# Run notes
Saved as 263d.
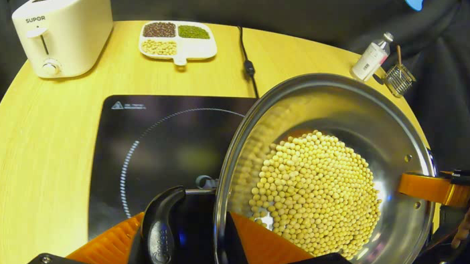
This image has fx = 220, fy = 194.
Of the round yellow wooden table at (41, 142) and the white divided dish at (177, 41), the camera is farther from the white divided dish.
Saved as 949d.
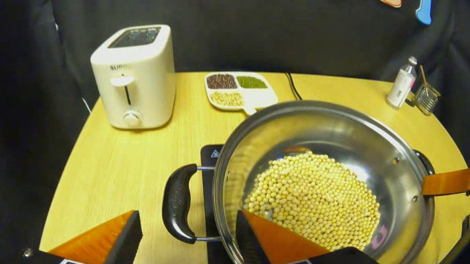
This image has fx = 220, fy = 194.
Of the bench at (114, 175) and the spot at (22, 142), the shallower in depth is the bench at (114, 175).
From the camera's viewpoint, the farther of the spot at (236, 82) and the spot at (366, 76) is the spot at (366, 76).
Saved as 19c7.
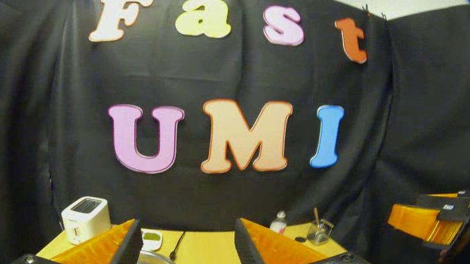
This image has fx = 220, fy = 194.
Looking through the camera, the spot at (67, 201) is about 69.9 centimetres away.
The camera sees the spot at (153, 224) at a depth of 79.8 centimetres.
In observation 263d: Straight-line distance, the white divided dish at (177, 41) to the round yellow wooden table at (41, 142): 32.7 centimetres.
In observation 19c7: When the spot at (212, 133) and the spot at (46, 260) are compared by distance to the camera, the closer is the spot at (46, 260).
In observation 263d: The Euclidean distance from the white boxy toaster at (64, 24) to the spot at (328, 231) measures 43.0 centimetres.
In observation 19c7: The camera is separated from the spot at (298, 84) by 85.1 centimetres.
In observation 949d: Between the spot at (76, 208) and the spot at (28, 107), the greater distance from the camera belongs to the spot at (28, 107).
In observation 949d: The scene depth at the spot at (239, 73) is 54.2 centimetres.
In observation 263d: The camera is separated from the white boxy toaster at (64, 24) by 18.7 centimetres.
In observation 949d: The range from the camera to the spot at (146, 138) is 35.1 centimetres.
